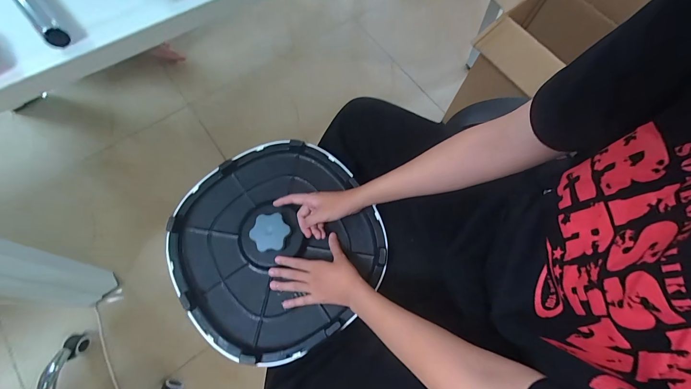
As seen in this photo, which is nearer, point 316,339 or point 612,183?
point 612,183

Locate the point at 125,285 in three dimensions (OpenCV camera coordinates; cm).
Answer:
(-70.1, 29.1, 97.3)

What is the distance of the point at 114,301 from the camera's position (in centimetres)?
93.6

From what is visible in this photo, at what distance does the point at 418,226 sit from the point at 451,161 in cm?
16.3

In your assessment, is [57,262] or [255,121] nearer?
[57,262]

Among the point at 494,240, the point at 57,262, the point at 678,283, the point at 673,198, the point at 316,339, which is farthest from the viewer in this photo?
the point at 57,262

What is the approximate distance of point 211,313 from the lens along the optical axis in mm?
567

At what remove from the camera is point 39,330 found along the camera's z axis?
95.7cm

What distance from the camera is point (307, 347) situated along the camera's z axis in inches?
21.11

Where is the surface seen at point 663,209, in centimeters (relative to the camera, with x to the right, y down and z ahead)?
(23.6, 1.1, 22.7)

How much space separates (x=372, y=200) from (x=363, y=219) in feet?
0.254

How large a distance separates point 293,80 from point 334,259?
92.9cm

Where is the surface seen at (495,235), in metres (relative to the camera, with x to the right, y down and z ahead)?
(0.226, 0.062, 0.461)

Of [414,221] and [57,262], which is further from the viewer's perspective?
[57,262]

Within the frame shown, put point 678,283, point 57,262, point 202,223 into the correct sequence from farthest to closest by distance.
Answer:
point 57,262 → point 202,223 → point 678,283

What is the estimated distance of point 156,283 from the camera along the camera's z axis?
1.030 m

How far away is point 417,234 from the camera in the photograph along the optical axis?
1.876ft

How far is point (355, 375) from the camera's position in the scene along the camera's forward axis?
461 millimetres

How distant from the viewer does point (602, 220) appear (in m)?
0.283

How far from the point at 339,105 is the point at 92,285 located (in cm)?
103.7

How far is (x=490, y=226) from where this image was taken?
476 millimetres

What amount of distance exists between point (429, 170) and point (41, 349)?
1278 mm

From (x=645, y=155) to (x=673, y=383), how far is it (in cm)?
16.1
